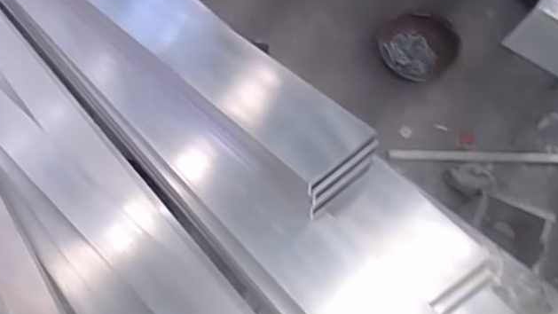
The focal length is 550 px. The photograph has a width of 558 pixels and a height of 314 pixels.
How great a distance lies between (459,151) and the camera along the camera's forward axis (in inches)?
54.00

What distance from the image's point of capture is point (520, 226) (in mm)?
1255

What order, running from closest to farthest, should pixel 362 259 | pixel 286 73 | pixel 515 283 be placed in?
pixel 362 259 < pixel 286 73 < pixel 515 283

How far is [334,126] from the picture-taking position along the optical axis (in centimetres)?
62.4

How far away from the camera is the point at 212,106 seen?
2.243 ft

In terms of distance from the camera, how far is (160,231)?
0.688 metres

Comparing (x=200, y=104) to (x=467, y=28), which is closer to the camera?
(x=200, y=104)

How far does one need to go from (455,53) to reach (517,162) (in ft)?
0.962

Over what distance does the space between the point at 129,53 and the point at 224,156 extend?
0.722ft

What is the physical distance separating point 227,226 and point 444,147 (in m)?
0.847

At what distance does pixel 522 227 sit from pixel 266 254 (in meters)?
0.810

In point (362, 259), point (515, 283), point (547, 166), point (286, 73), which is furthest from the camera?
point (547, 166)

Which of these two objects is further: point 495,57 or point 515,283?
point 495,57

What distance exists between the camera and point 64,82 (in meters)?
0.849

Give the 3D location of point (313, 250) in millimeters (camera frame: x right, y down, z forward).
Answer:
(37, 105, 622)

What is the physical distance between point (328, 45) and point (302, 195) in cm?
86.9

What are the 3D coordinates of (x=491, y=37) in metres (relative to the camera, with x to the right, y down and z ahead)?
(0.514, -0.290, 1.499)

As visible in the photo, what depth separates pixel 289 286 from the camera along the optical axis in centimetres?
60.8

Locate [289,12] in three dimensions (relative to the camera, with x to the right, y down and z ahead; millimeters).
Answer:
(20, -363, 1455)

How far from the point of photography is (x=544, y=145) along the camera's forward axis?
143.3 cm

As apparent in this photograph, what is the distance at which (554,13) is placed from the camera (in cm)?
54.9

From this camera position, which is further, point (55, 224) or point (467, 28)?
point (467, 28)

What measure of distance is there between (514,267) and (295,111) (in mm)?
373
